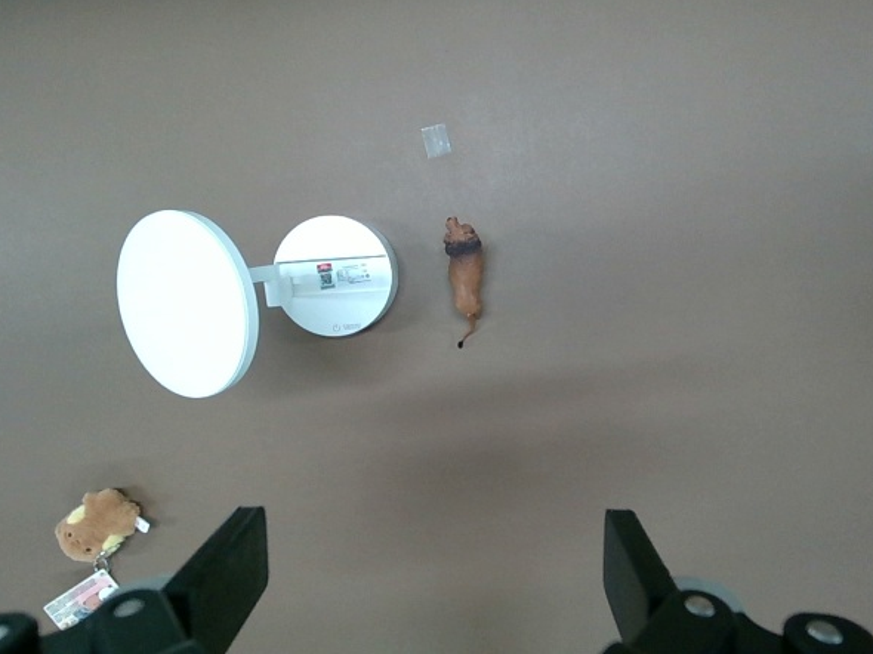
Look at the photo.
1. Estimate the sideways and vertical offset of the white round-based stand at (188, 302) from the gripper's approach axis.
To center the white round-based stand at (188, 302) on the tool axis, the gripper moves 164 mm left and 48 mm up.
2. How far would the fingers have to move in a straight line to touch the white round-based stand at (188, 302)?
The white round-based stand at (188, 302) lies roughly 254 mm from the fingertips.
